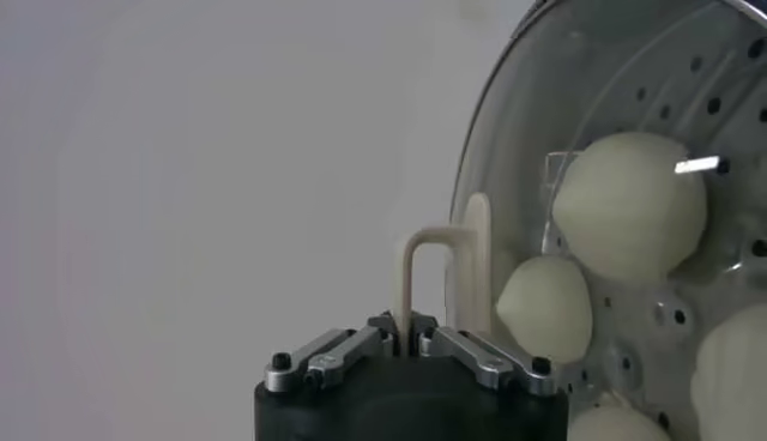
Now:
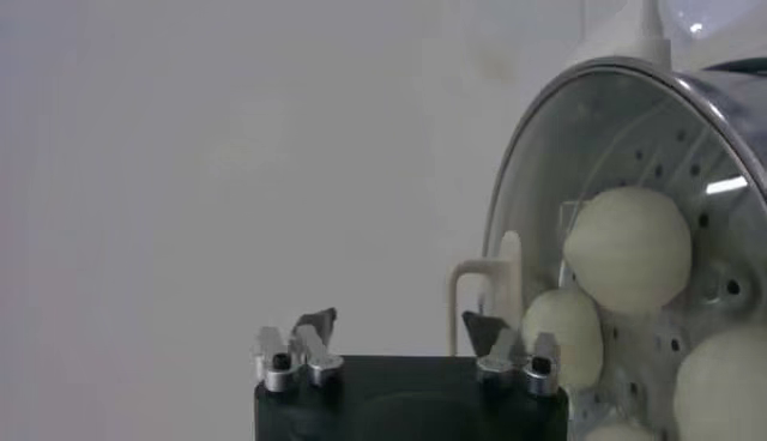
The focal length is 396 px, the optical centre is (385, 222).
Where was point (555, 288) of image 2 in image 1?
[537, 255]
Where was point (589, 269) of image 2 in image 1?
[581, 230]
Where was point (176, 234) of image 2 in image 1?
[122, 203]
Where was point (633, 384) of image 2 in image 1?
[626, 359]
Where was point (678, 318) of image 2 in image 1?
[687, 285]
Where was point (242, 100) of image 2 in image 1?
[188, 48]
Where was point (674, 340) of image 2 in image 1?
[678, 311]
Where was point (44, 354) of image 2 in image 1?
out of view
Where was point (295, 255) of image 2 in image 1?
[257, 224]
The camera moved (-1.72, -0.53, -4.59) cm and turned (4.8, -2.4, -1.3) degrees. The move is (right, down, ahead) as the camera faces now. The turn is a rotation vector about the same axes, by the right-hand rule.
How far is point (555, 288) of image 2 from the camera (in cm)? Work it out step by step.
Match in image 1: (537, 255)
Lens distortion: small
With the camera's turn undone = (537, 255) rotated by (-4.8, 2.4, 1.3) degrees = (557, 293)
Shift in y = 293 - 288 = 5 px, too small to triangulate
Depth by eye: about 32.6 cm
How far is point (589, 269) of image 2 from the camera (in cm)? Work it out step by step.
Match in image 1: (581, 230)
Lens distortion: small
With the camera's turn undone = (581, 230) rotated by (-4.8, 2.4, 1.3) degrees = (603, 269)
Shift in x = 603 - 589 = 14 px
Pixels from centre = 603 - 385 = 218 px
Depth = (focal length * move right - pixels from centre * move ahead) / shift = (396 * (-1.72) - 218 * (-4.59)) / 14 = (-681.12 - (-1000.62)) / 14 = 319.5 / 14 = 22.8 cm
